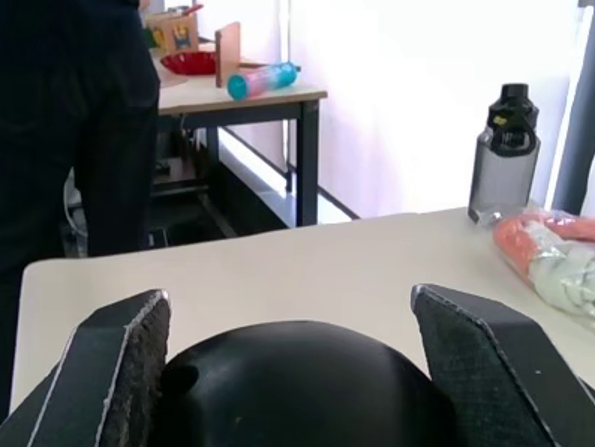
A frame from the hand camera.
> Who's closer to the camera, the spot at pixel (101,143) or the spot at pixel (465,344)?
spot at pixel (465,344)
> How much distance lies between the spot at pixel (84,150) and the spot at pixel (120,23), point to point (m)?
0.269
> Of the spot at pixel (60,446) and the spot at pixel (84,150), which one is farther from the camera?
spot at pixel (84,150)
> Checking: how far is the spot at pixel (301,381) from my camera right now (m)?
0.077
